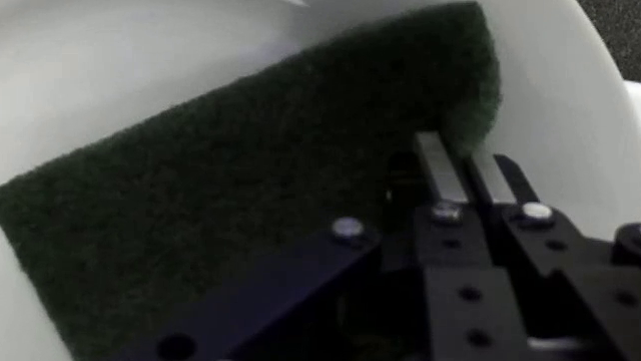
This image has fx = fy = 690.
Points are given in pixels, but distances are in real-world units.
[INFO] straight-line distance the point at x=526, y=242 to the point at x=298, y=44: 76 mm
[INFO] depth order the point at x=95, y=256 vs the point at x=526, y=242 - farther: the point at x=95, y=256
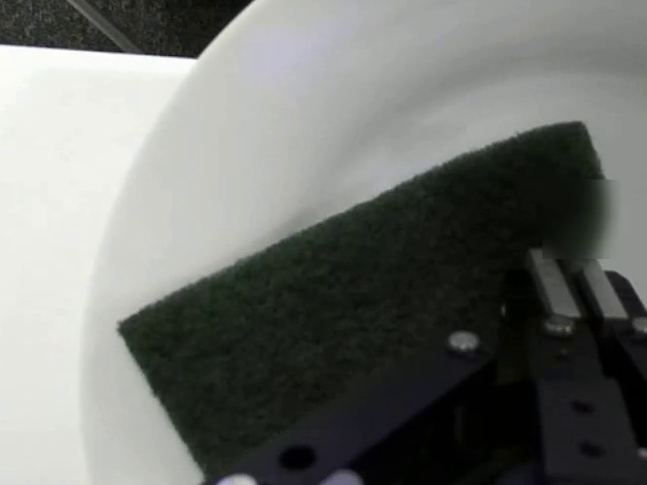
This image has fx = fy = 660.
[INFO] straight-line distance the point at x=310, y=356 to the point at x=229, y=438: 28 mm
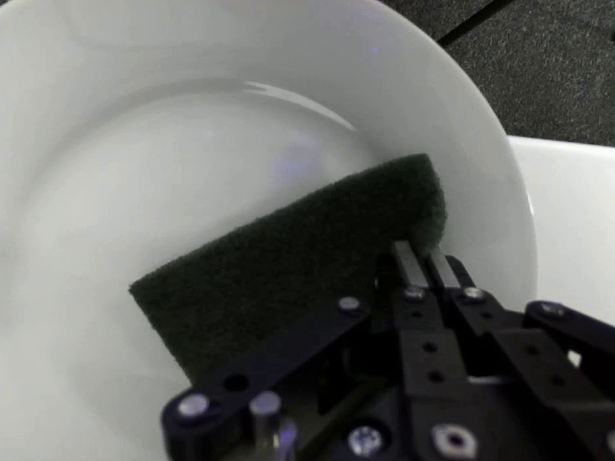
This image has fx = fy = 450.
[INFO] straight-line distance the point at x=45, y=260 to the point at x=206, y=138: 74 mm
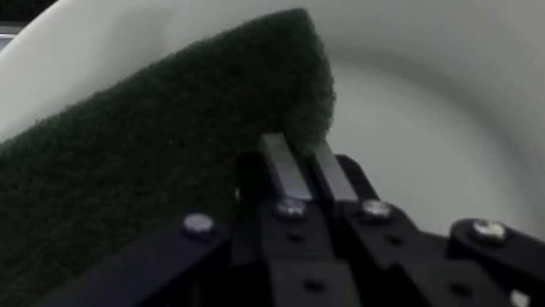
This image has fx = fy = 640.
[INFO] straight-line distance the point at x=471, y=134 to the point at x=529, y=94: 19 mm
